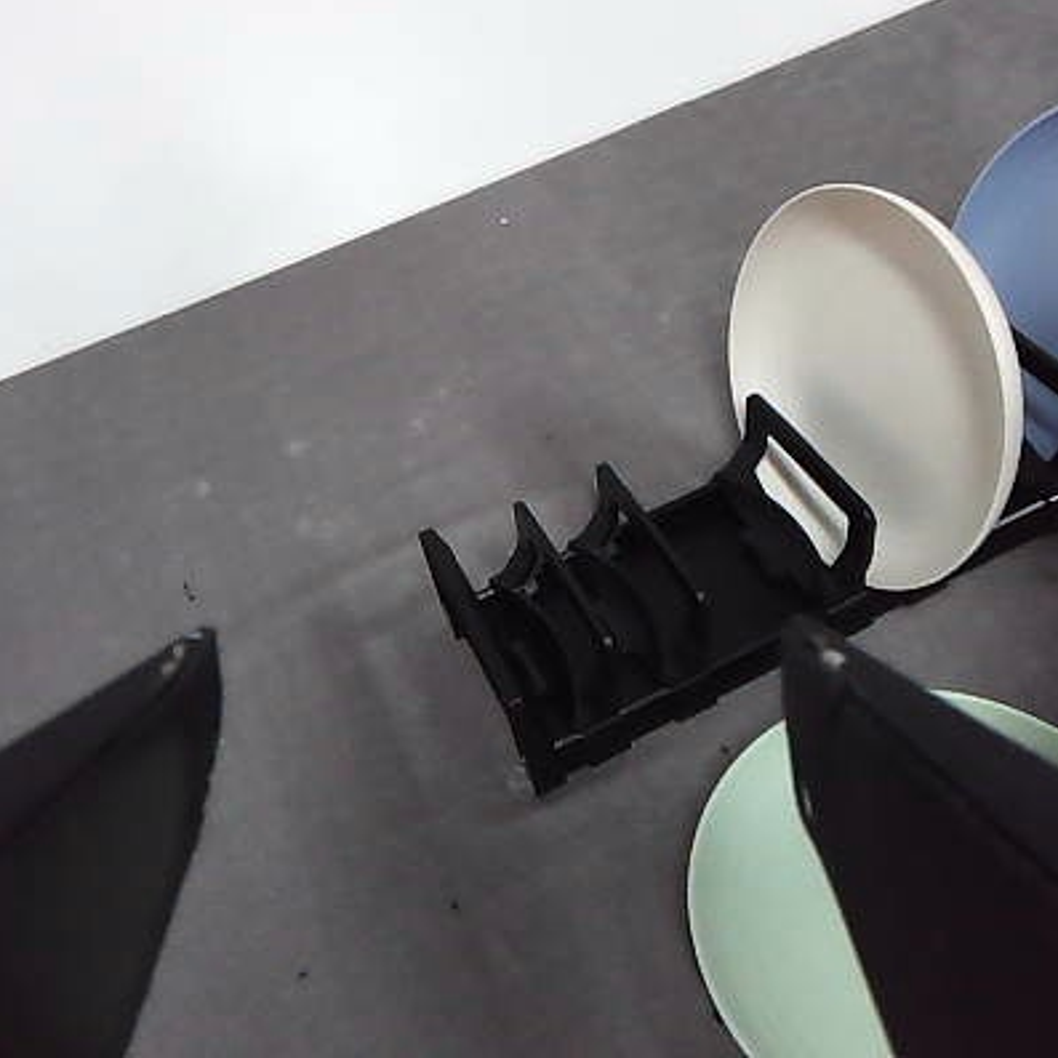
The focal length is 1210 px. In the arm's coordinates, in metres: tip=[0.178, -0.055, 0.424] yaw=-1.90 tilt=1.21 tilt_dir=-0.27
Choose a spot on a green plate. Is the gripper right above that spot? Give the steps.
Green plate: pixel (803, 902)
Where the gripper would land: below the picture
Error right in the picture ≈ 0.058 m
Error up in the picture ≈ 0.172 m
Picture right, in the arm's axes = (cos(yaw), sin(yaw)) = (cos(-1.90), sin(-1.90)) = (-0.323, -0.946)
Picture up, in the arm's axes = (-sin(yaw), cos(yaw)) = (0.946, -0.323)
Move = error right × picture right + error up × picture up = 0.058 × (-0.323, -0.946) + 0.172 × (0.946, -0.323) = (0.144, -0.110) m
Target = tip + move = (0.178, -0.055) + (0.144, -0.110) = (0.322, -0.165) m
Length of the move = √(0.144² + (-0.110)²) = 0.181 m
Lined up (within 0.02 m)? 0.181 ≥ 0.02, so no
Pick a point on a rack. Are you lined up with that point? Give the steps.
Rack: pixel (696, 592)
Where the gripper would land: below the picture
Error right in the picture ≈ 0.034 m
Error up in the picture ≈ 0.285 m
Picture right, in the arm's axes = (cos(yaw), sin(yaw)) = (cos(-1.90), sin(-1.90)) = (-0.323, -0.946)
Picture up, in the arm's axes = (-sin(yaw), cos(yaw)) = (0.946, -0.323)
Move = error right × picture right + error up × picture up = 0.034 × (-0.323, -0.946) + 0.285 × (0.946, -0.323) = (0.259, -0.124) m
Target = tip + move = (0.178, -0.055) + (0.259, -0.124) = (0.437, -0.179) m
Length of the move = √(0.259² + (-0.124)²) = 0.287 m
Lined up (within 0.02 m)? 0.287 ≥ 0.02, so no
